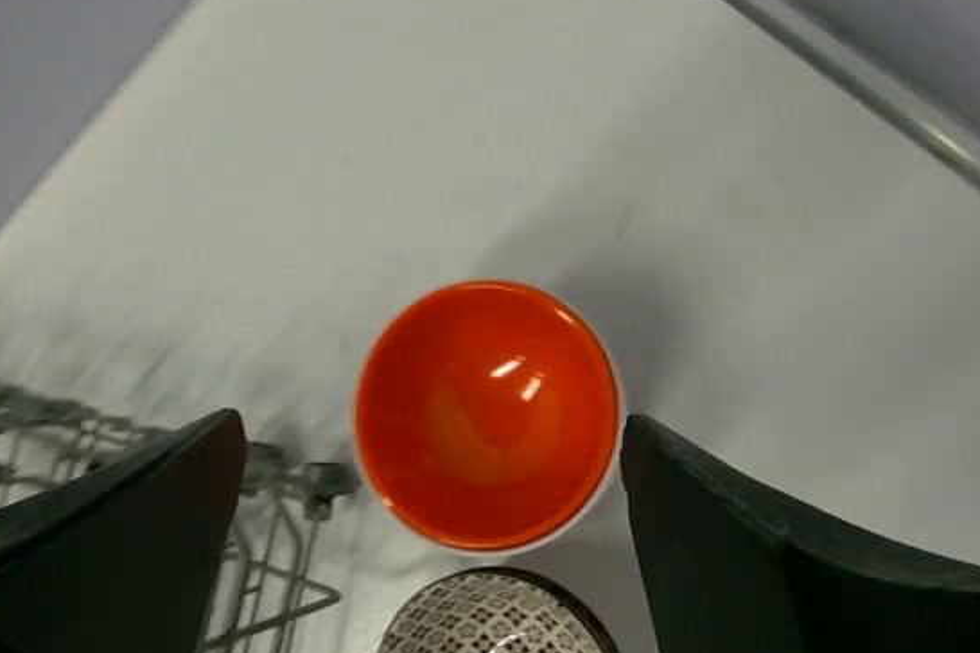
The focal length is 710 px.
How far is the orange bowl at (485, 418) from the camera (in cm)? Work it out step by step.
Real span ≈ 11.4 cm
Edge pixels: (487, 282), (487, 551)
Span in the image = 551 − 282 = 269 px
Distance from the camera = focal length × real span / span in the image = 710 × 11.4 / 269 = 30.1 cm
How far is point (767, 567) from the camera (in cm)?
7.9
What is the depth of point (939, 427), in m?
0.316
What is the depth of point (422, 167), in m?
0.435
